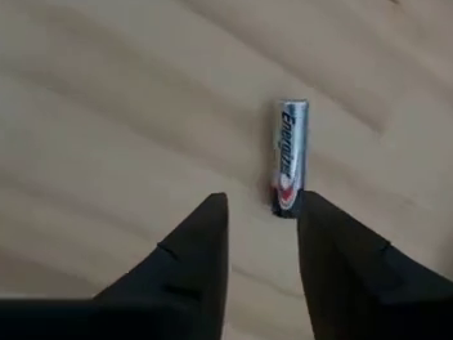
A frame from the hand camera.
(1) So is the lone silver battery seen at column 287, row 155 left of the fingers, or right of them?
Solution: right
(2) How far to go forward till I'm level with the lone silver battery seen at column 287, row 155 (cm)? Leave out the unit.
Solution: 7.0
